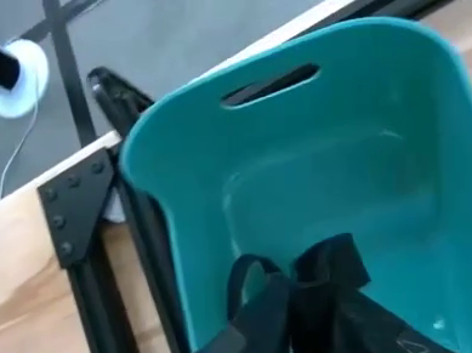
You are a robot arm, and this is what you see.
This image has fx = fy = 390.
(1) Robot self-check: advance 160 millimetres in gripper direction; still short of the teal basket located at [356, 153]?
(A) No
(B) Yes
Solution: A
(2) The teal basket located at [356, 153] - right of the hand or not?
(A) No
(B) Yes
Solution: B
